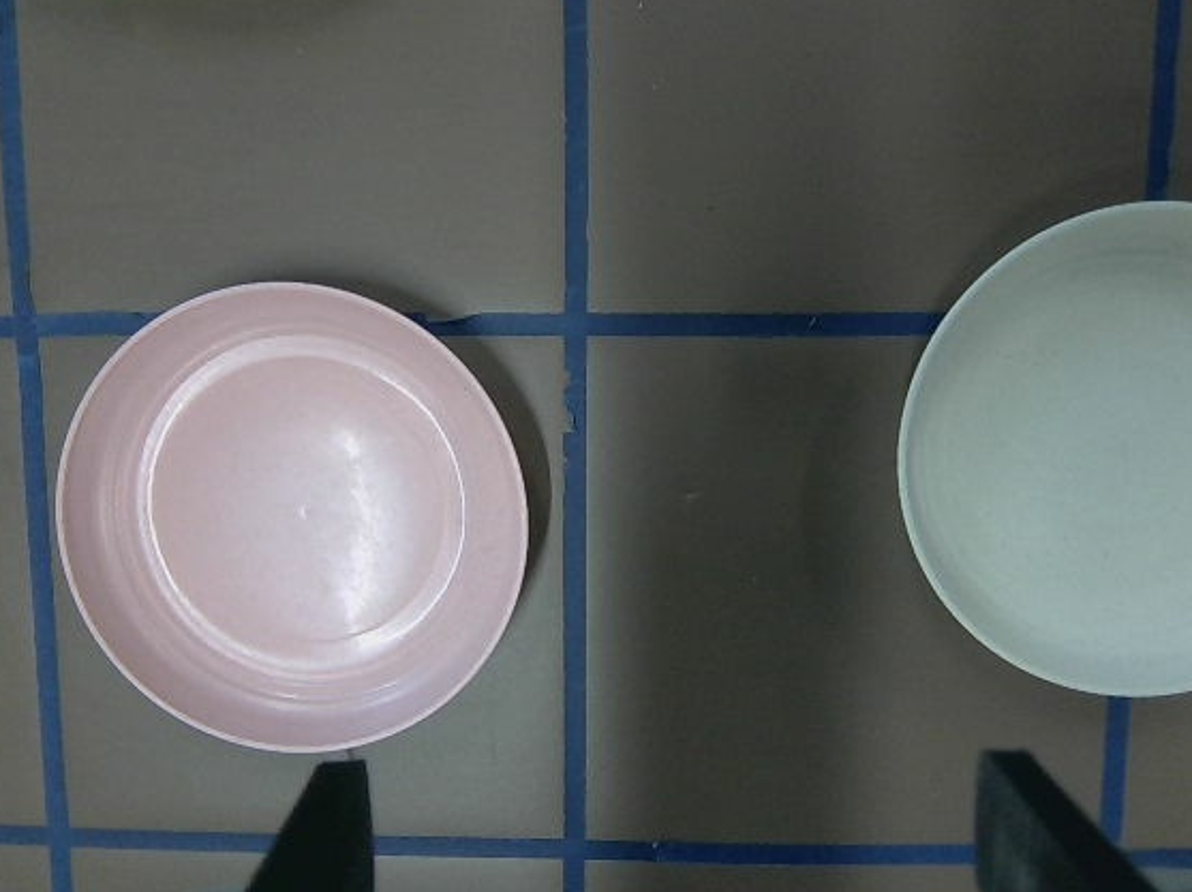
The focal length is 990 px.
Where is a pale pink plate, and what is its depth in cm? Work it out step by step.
Position in the image: (292, 508)
Edge pixels: (56, 516), (525, 516)
Span in the image = 525 - 56 = 469 px
Real span: about 20.2 cm
Distance = focal length * real span / span in the image = 990 * 20.2 / 469 = 42.6 cm
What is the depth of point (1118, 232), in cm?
39.0
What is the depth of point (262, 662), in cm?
45.1
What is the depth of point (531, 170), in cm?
42.3
